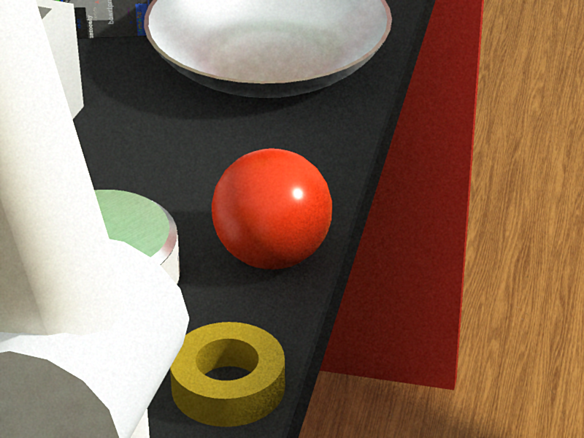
[request] The ball at <271, 209> — depth?
[A] 86.1 centimetres
[B] 163.8 centimetres
[reply] A
[request] As seen in the photo, which lies farther from the camera: the bowl at <267, 41> or the surface at <77, 277>?
[A] the bowl at <267, 41>
[B] the surface at <77, 277>
[reply] A
[request] Depth reading at the surface at <33, 401>?
[A] 202.4 centimetres
[B] 59.8 centimetres
[C] 32.5 centimetres
[D] 110.1 centimetres
[reply] B
[request] Judge whether the surface at <287, 100> lies more than 140 centimetres away from the camera.
[A] Yes
[B] No
[reply] B
[request] Camera-wise, the surface at <76, 233> or the surface at <179, 45>, which is closer?
[A] the surface at <179, 45>
[B] the surface at <76, 233>
[reply] B
